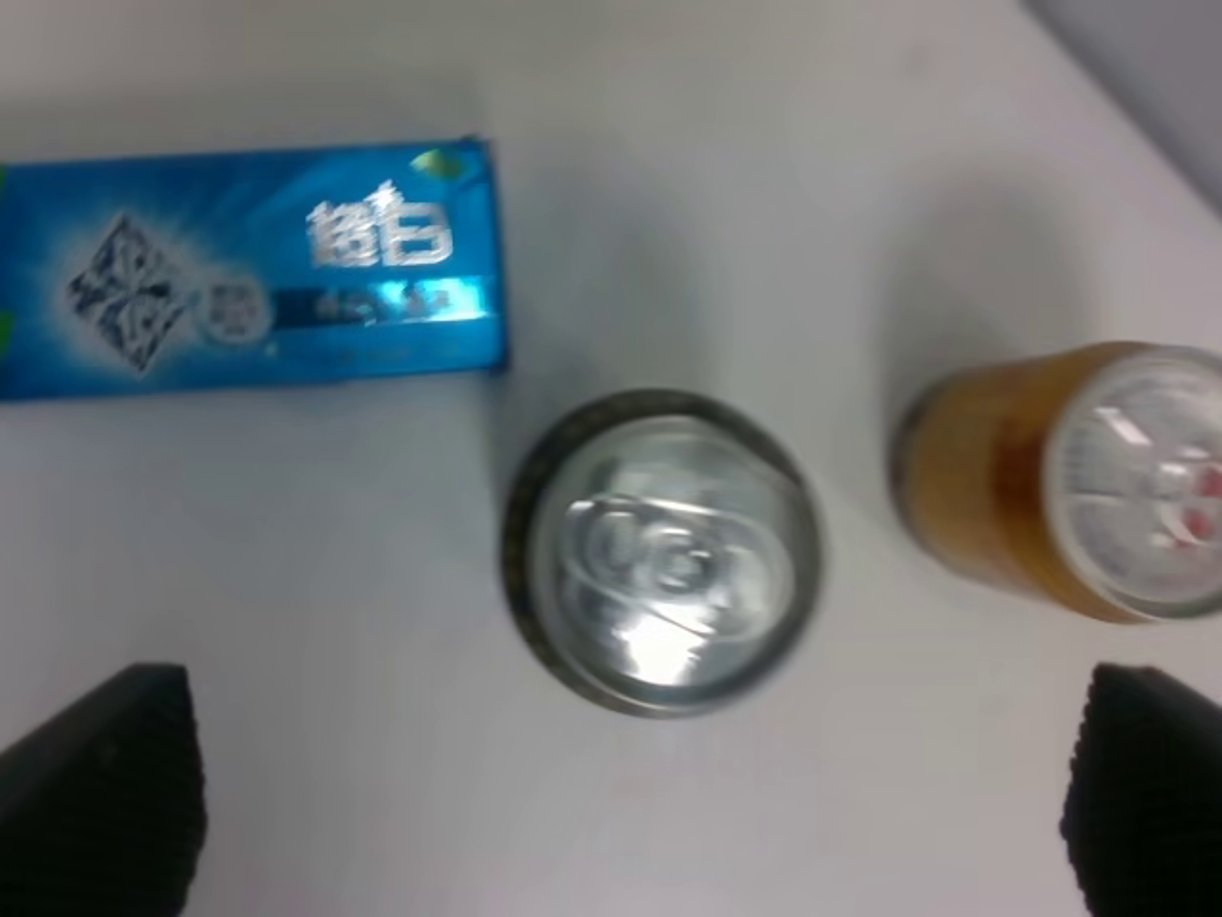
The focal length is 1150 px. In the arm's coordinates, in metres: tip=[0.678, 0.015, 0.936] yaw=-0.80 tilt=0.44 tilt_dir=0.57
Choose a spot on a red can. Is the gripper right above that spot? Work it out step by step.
Red can: pixel (663, 554)
Where the gripper would land: (582, 648)
Error right in the picture: about 0.015 m
Error up in the picture: about 0.016 m
Picture right, in the arm's axes = (cos(yaw), sin(yaw)) = (cos(-0.80), sin(-0.80)) = (0.697, -0.717)
Picture up, in the arm's axes = (-sin(yaw), cos(yaw)) = (0.717, 0.697)
Move = error right * picture right + error up * picture up = 0.015 * (0.697, -0.717) + 0.016 * (0.717, 0.697) = (0.022, 0.000) m
Goal = tip + move = (0.678, 0.015) + (0.022, 0.000) = (0.700, 0.015) m
Length of the move = sqrt(0.022^2 + 0.000^2) = 0.022 m
Lined up (within 0.02 m)? 0.022 >= 0.02, so no
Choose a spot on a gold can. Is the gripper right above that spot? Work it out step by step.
Gold can: pixel (1070, 480)
Where the gripper would land: (582, 648)
Error right in the picture: about 0.099 m
Error up in the picture: about 0.030 m
Picture right, in the arm's axes = (cos(yaw), sin(yaw)) = (cos(-0.80), sin(-0.80)) = (0.697, -0.717)
Picture up, in the arm's axes = (-sin(yaw), cos(yaw)) = (0.717, 0.697)
Move = error right * picture right + error up * picture up = 0.099 * (0.697, -0.717) + 0.030 * (0.717, 0.697) = (0.091, -0.050) m
Goal = tip + move = (0.678, 0.015) + (0.091, -0.050) = (0.769, -0.035) m
Length of the move = sqrt(0.091^2 + (-0.050)^2) = 0.104 m
Lined up (within 0.02 m)? 0.104 >= 0.02, so no
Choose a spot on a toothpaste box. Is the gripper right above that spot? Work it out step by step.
Toothpaste box: pixel (251, 268)
Where the gripper would land: (582, 648)
Error right in the picture: about -0.073 m
Error up in the picture: about 0.082 m
Picture right, in the arm's axes = (cos(yaw), sin(yaw)) = (cos(-0.80), sin(-0.80)) = (0.697, -0.717)
Picture up, in the arm's axes = (-sin(yaw), cos(yaw)) = (0.717, 0.697)
Move = error right * picture right + error up * picture up = -0.073 * (0.697, -0.717) + 0.082 * (0.717, 0.697) = (0.008, 0.109) m
Goal = tip + move = (0.678, 0.015) + (0.008, 0.109) = (0.686, 0.124) m
Length of the move = sqrt(0.008^2 + 0.109^2) = 0.109 m
Lined up (within 0.02 m)? 0.109 >= 0.02, so no
